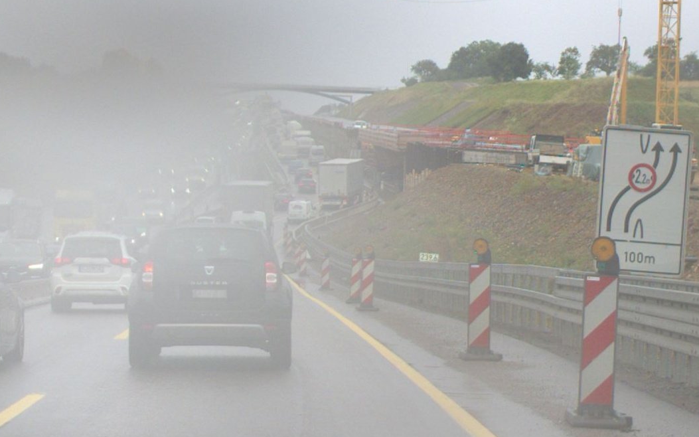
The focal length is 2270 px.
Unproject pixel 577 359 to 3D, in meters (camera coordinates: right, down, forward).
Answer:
(1.81, 1.11, 18.09)

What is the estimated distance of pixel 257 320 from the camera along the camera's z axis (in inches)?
951

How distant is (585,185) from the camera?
18.1 metres

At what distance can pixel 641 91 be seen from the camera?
18.1 metres

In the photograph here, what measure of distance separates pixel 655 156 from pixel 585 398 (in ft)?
45.3

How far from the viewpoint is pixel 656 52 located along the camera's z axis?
706 inches

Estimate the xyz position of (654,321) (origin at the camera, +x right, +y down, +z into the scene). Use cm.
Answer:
(240, 81, 1801)

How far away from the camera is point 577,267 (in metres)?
18.1

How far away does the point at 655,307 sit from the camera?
18020 millimetres

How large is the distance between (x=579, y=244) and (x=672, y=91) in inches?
55.3

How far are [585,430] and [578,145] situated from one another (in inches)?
88.4

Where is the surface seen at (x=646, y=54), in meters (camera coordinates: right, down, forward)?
(2.34, -1.28, 18.06)

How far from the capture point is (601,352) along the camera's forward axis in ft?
58.5

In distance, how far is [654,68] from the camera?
58.9 feet

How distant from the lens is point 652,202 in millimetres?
31483
